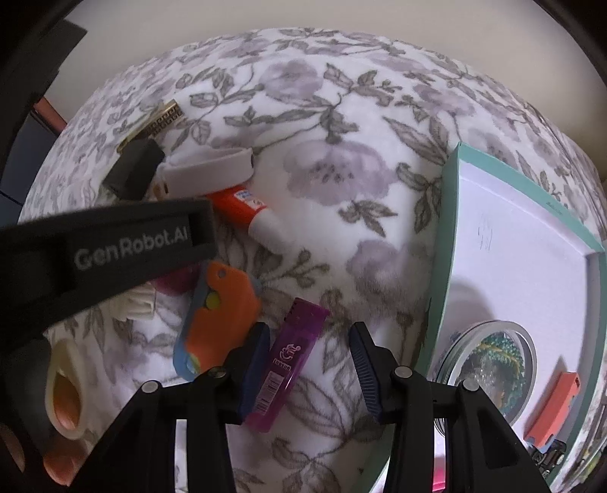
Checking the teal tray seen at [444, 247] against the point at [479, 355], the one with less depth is the point at [479, 355].
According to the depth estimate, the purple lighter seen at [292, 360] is 11.4 centimeters from the camera.
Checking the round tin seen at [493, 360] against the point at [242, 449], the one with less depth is the round tin seen at [493, 360].
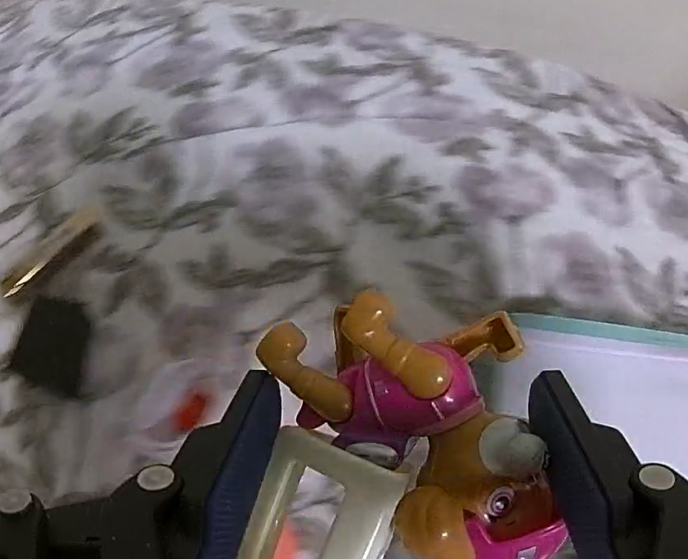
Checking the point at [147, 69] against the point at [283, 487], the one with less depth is the point at [283, 487].
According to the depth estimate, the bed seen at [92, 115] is 34.7 centimeters from the camera.
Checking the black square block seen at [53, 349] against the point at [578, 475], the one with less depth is the point at [578, 475].
